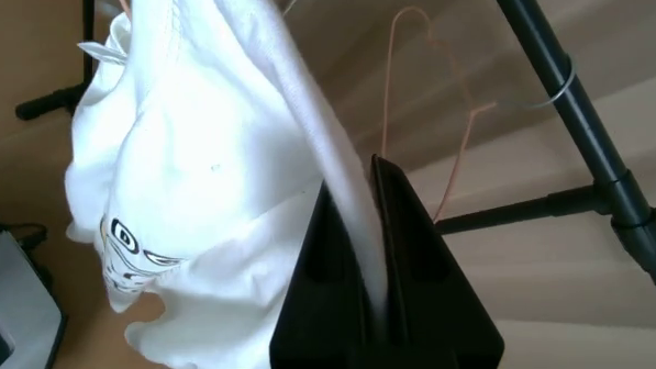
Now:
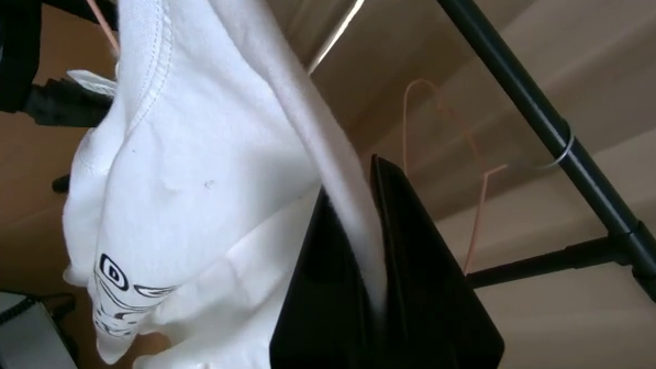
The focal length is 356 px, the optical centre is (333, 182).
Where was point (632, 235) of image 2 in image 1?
[618, 183]
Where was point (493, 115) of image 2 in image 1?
[488, 55]
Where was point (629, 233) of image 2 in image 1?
[615, 181]
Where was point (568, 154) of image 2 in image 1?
[565, 92]
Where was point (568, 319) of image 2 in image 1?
[537, 266]
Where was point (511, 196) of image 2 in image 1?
[497, 143]
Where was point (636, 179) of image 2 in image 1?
[626, 131]
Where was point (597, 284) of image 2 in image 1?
[569, 235]
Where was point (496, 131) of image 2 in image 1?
[488, 72]
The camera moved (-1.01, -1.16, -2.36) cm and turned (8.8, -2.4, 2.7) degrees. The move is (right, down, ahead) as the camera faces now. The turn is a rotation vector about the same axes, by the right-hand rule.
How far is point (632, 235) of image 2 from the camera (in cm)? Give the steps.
Match in image 1: (618, 183)
Lens distortion: too large to triangulate
Depth ≈ 27.3 cm
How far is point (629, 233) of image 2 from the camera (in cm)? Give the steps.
Match in image 1: (615, 181)
Lens distortion: too large to triangulate
Depth ≈ 27.4 cm
